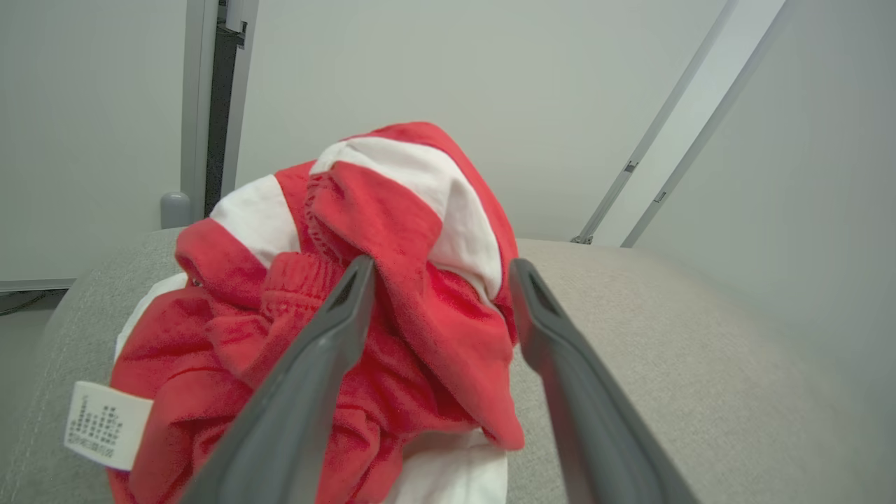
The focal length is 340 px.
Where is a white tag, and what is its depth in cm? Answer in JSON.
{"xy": [107, 411], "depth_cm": 11.5}
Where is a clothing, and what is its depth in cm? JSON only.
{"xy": [266, 233], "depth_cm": 13.9}
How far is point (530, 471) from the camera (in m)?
0.191
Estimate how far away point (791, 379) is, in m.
0.411
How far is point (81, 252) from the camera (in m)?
0.487
